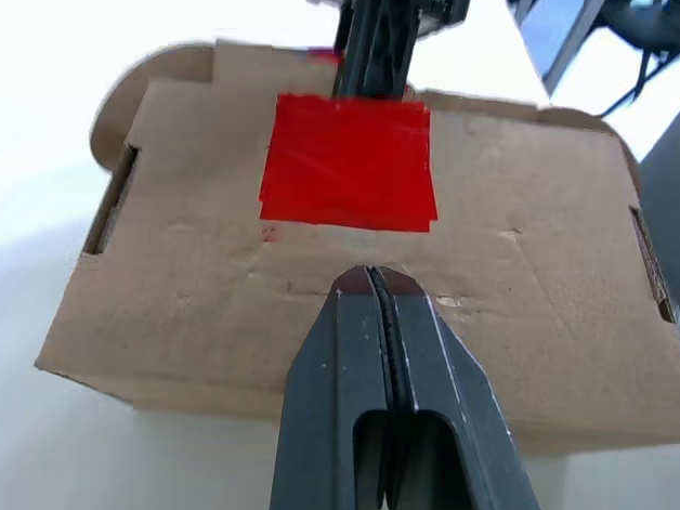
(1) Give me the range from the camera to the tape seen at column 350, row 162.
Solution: 4.9 inches
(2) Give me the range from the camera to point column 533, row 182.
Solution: 5.0 inches
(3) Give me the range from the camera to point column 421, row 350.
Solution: 2.6 inches
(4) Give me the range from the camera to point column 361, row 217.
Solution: 4.6 inches
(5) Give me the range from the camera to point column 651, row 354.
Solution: 4.1 inches
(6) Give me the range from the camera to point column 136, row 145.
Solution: 4.9 inches
